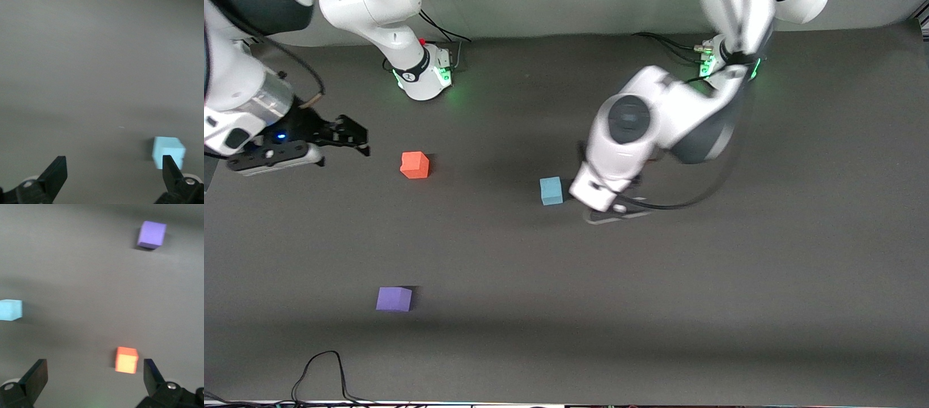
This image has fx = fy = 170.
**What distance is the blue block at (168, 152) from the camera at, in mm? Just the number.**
398

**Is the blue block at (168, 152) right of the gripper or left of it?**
right

